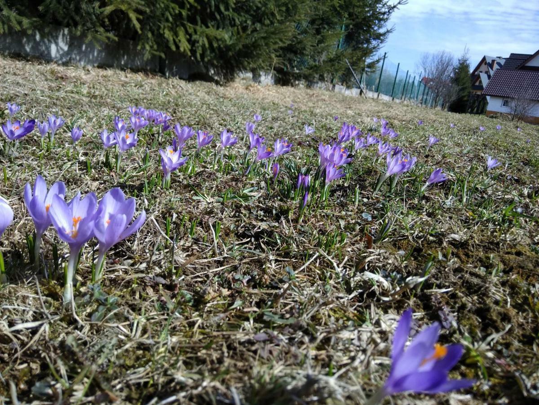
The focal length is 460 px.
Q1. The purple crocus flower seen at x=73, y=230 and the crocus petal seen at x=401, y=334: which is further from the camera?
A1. The purple crocus flower lies farther out.

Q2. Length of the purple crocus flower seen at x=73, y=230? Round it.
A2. Around 9 cm, longest side.

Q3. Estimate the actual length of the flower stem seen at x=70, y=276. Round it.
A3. Around 5 cm long.

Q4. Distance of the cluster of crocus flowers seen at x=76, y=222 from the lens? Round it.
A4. That's 38 cm.

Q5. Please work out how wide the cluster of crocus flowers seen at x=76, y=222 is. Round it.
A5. About 11 cm, judging by the image.

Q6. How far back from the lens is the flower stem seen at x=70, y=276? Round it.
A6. Around 38 cm.

